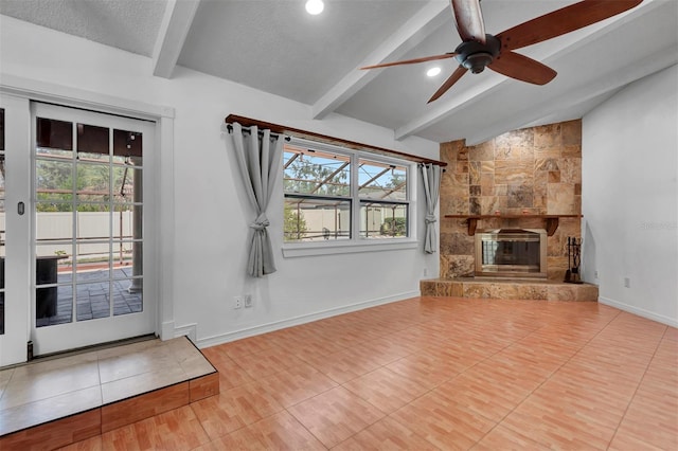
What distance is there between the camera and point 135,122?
274 centimetres

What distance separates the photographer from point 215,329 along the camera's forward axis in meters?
3.02

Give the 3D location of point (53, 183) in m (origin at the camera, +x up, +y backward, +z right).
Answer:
(0.33, -2.43, -2.25)

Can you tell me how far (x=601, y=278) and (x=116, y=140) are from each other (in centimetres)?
641

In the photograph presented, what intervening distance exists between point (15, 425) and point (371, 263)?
3.57 meters

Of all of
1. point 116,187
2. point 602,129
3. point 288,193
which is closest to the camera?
point 116,187

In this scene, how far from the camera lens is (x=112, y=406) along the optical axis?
5.86 ft

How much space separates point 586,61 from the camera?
3541mm

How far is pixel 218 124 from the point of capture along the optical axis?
3.04m

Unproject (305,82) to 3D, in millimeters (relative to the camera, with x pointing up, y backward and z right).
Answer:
(1530, -3283, -356)

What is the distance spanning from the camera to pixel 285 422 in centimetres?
186

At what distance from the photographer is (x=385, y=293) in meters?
4.59

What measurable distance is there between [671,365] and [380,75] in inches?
147

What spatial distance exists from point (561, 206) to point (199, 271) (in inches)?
220

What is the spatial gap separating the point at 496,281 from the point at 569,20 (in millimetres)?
4231

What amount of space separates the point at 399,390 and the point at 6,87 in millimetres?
3480

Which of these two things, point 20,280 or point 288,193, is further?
point 288,193

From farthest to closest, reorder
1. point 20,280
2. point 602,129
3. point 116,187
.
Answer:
point 602,129 → point 116,187 → point 20,280

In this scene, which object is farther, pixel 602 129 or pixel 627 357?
pixel 602 129

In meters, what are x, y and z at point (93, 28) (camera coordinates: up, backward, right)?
(1.49, -2.33, -1.86)

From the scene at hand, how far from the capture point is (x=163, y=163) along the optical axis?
108 inches

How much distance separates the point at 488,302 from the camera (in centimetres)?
468
